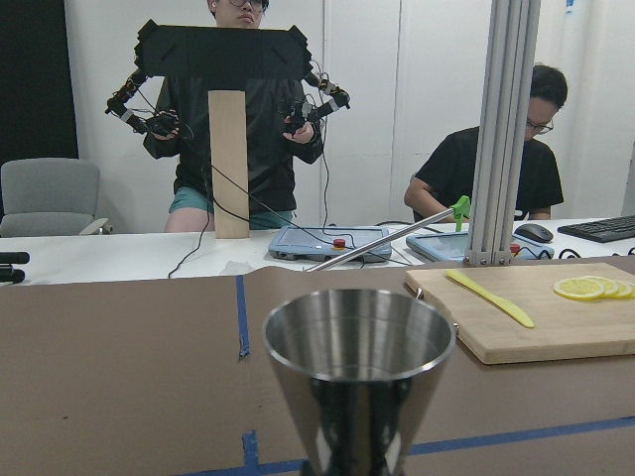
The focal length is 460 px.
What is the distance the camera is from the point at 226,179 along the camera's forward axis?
1247 mm

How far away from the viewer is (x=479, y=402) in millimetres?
394

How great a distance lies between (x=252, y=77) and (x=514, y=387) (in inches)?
39.94

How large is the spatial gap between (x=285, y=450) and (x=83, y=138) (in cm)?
237.1

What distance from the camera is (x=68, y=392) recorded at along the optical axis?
0.402m

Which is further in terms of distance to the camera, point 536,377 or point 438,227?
point 438,227

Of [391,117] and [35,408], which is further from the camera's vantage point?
[391,117]

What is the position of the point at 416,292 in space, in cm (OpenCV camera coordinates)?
(13.2, 6.9, 62.1)

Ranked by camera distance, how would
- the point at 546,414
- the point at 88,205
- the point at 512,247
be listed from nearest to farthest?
the point at 546,414
the point at 512,247
the point at 88,205

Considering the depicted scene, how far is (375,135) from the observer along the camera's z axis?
8.631 feet

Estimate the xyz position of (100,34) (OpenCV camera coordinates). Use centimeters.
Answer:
(-103.3, -98.2, 218.6)

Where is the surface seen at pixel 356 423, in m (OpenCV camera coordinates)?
(0.016, 0.076, 0.191)

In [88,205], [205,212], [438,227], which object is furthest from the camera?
[88,205]

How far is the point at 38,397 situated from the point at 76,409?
44mm

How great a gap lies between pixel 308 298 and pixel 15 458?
0.253m

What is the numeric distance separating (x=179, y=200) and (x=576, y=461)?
1424 millimetres

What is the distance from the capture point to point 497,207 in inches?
27.97

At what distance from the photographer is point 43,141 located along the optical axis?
2.163 m

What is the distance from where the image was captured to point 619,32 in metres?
2.251

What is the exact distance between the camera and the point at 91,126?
2.293 meters

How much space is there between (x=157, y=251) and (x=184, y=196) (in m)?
0.428

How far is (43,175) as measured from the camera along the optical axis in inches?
82.44

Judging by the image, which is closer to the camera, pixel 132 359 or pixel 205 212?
pixel 132 359
